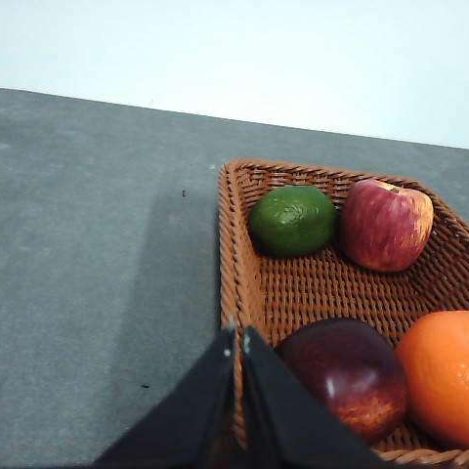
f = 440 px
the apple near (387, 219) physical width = 6.8 centimetres
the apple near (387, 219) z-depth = 33.6 centimetres
